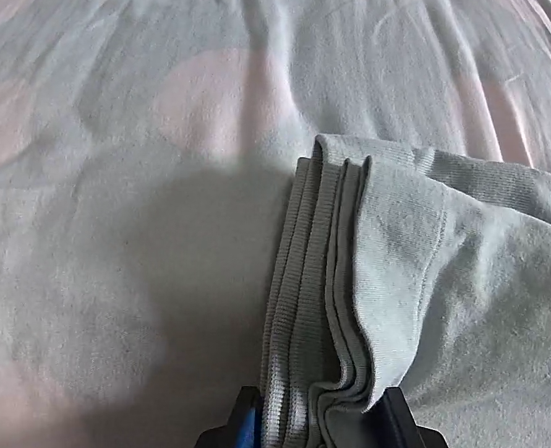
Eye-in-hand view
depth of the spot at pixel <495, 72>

19.7 cm.

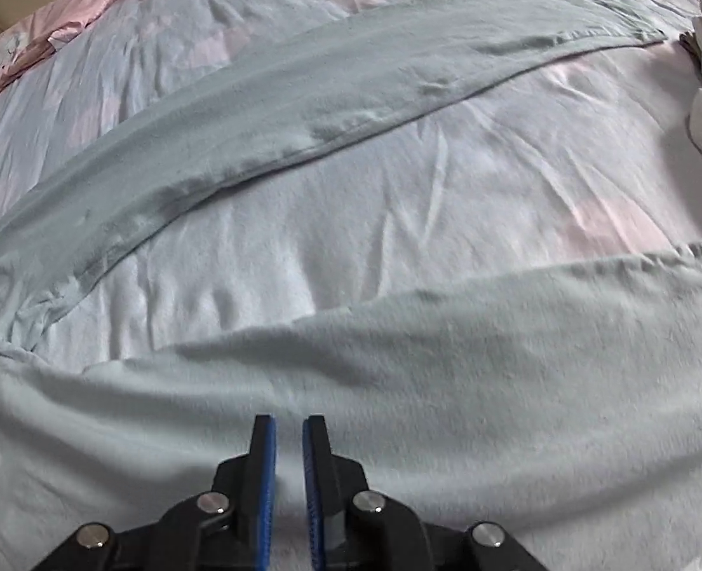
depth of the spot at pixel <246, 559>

5.9 cm.

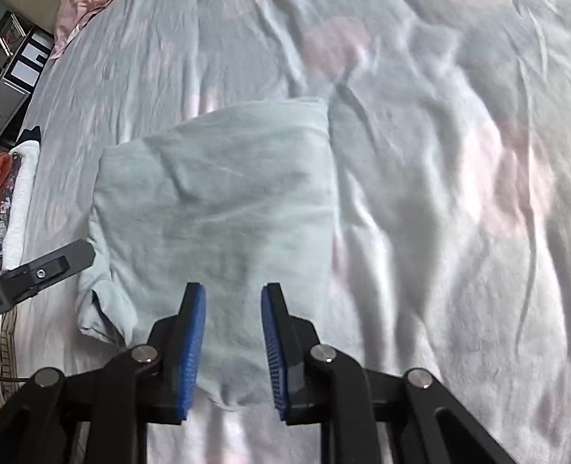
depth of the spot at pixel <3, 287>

12.1 cm.

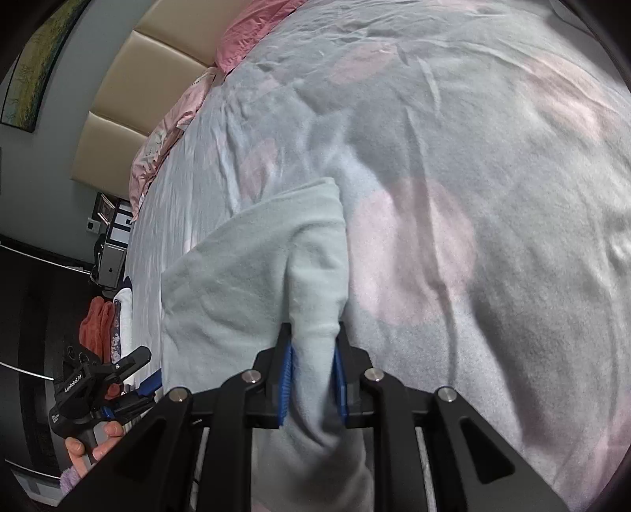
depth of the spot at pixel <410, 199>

11.2 cm.

